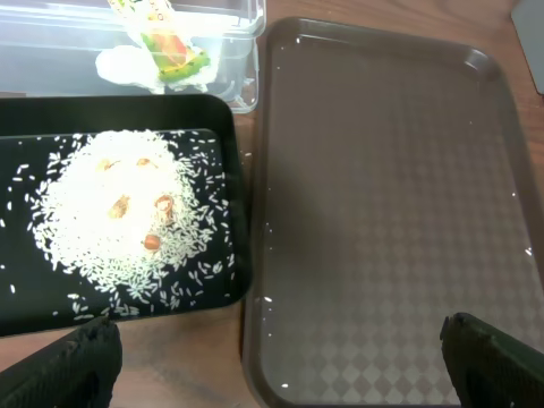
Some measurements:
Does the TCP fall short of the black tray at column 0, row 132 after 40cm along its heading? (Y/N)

N.

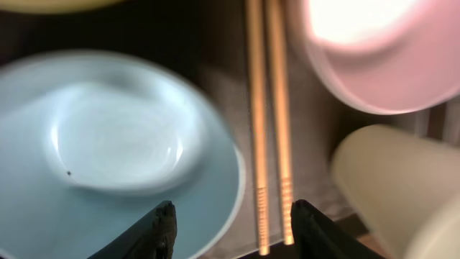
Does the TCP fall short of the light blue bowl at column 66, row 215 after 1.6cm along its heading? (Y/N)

Y.

